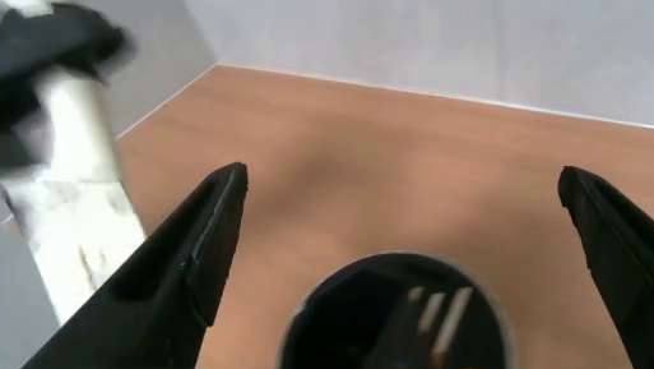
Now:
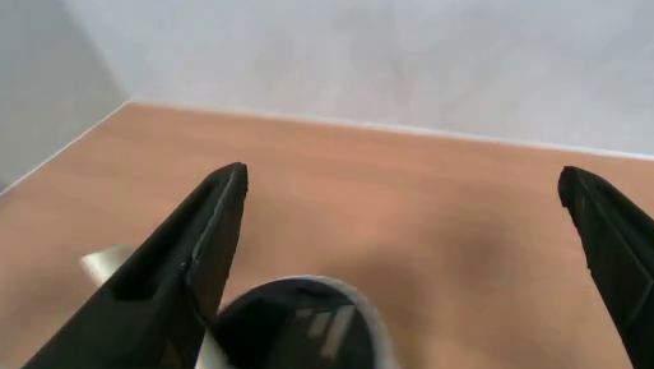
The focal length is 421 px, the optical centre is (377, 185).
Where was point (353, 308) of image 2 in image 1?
[473, 291]
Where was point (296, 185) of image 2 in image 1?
[380, 156]
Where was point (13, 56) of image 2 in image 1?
[119, 17]
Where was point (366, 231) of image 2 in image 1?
[454, 209]
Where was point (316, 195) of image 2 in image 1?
[401, 168]
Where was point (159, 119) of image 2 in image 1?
[245, 83]
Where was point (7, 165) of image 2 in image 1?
[111, 120]
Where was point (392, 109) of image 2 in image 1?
[486, 81]
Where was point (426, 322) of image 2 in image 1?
[519, 311]
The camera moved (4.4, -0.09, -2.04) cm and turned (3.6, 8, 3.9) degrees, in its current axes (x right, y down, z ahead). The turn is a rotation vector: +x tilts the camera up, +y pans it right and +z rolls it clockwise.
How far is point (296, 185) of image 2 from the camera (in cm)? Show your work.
In image 1: (380, 156)
Lens distortion: small
With the camera's turn undone = (380, 156) rotated by (-3.6, -8, -3.9) degrees = (320, 184)
Disparity in x = 320 - 296 = 24 px
Pixels from centre = 320 - 377 = -57 px
Depth = (focal length * move right - pixels from centre * move ahead) / disparity = (421 * 4.4 - (-57) * (-2.04)) / 24 = (1852.4 - 116.28) / 24 = 1736.12 / 24 = 72.3 cm
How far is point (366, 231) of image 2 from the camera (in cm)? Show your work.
In image 1: (454, 209)
Lens distortion: small
With the camera's turn undone = (454, 209) rotated by (-3.6, -8, -3.9) degrees = (397, 232)
Disparity in x = 397 - 366 = 31 px
Pixels from centre = 397 - 377 = 20 px
Depth = (focal length * move right - pixels from centre * move ahead) / disparity = (421 * 4.4 - 20 * (-2.04)) / 31 = (1852.4 - (-40.8)) / 31 = 1893.2 / 31 = 61.1 cm
